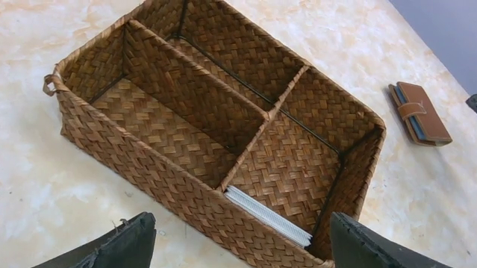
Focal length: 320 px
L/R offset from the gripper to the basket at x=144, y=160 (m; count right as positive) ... -0.074
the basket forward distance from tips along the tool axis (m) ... 0.089
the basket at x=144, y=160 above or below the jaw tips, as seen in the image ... above
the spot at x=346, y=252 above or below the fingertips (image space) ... below
